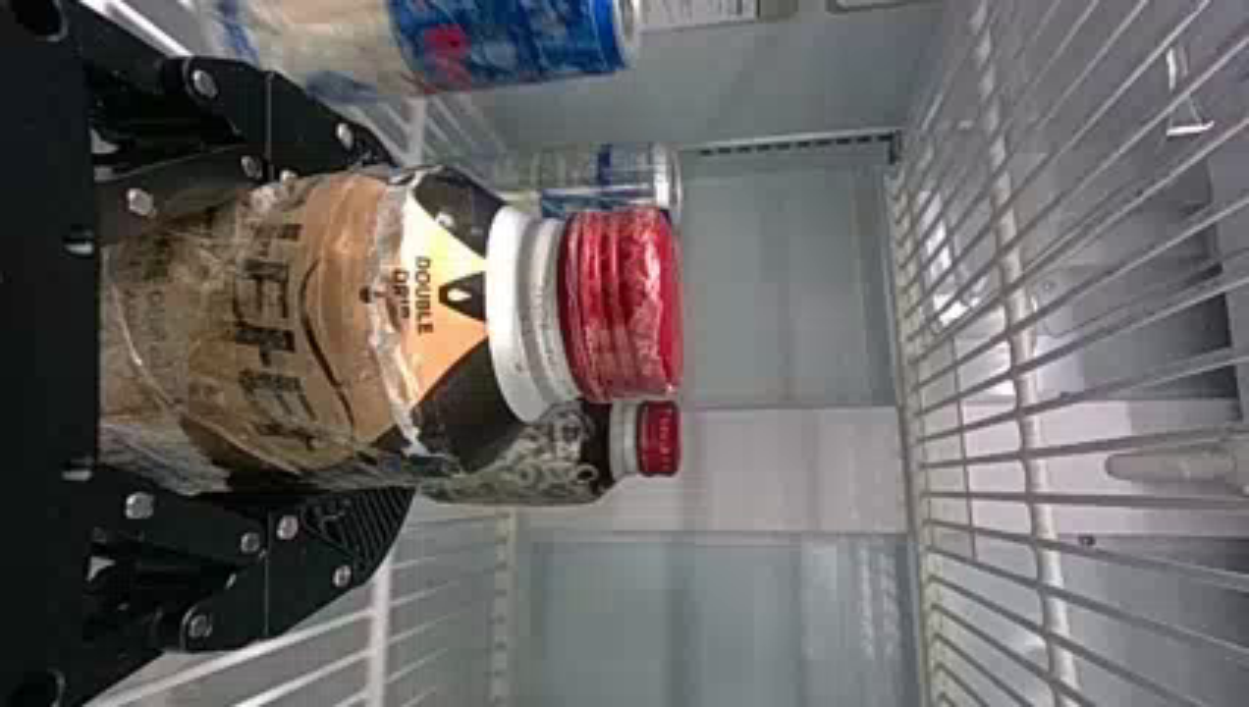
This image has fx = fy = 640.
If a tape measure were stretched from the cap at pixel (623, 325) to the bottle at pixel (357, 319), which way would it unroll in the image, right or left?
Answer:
Left
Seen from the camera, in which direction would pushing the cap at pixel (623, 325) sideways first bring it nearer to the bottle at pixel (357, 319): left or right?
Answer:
Left
